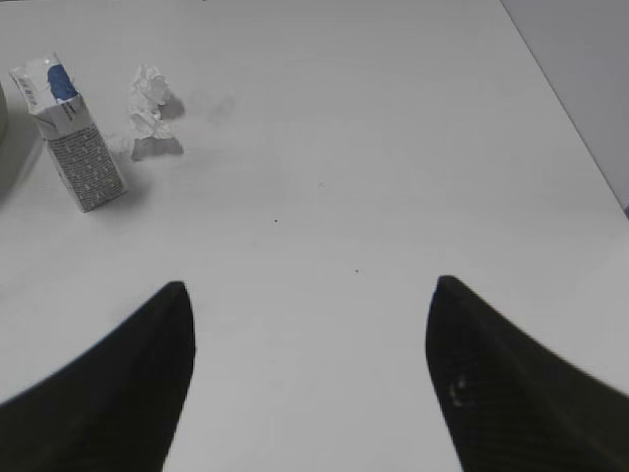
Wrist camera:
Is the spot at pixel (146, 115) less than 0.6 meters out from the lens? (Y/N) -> Y
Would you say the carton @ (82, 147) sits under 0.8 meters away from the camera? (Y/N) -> Y
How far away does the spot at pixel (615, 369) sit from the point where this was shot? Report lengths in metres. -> 0.336
